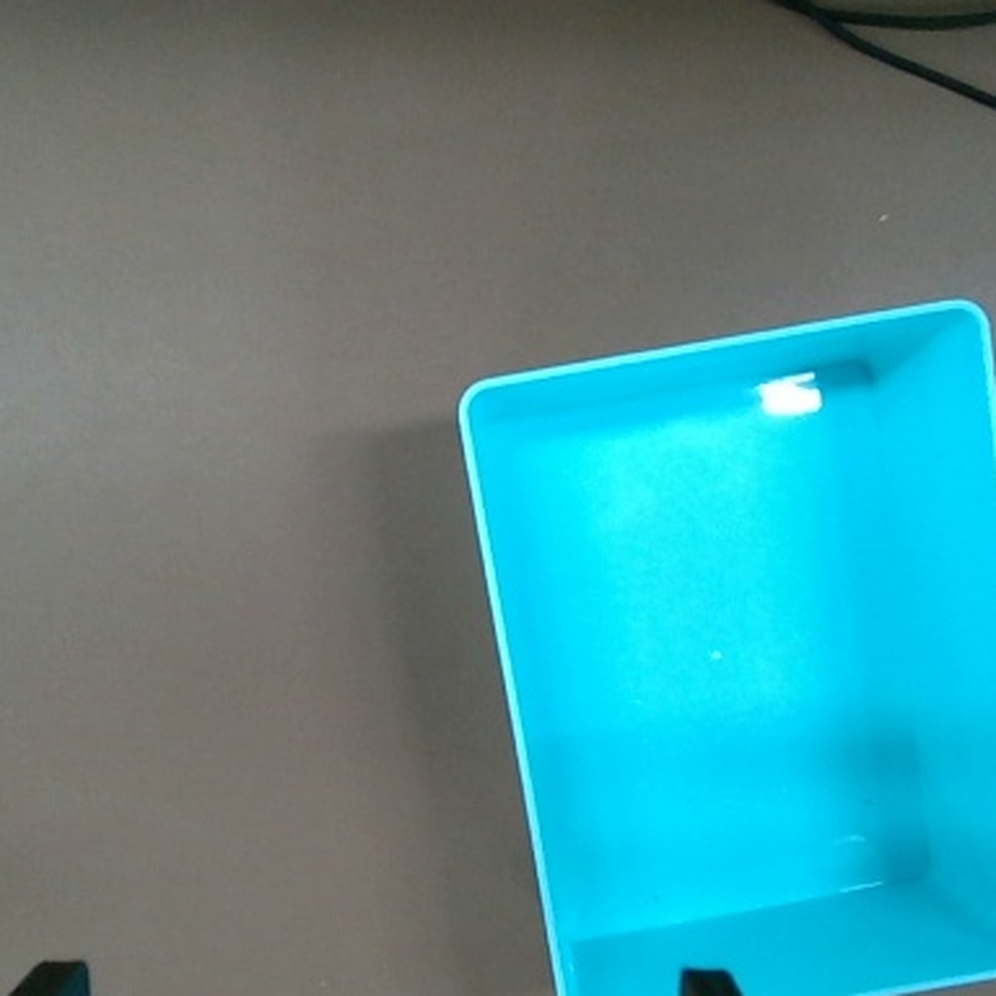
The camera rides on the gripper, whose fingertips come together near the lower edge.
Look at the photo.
* **the turquoise bin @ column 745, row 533 sideways distance from gripper:** right: 6.8 in
* **fingertip plane to the turquoise bin:** 15.6 in
* **Vertical direction from the tool axis to the turquoise bin in wrist view:** up
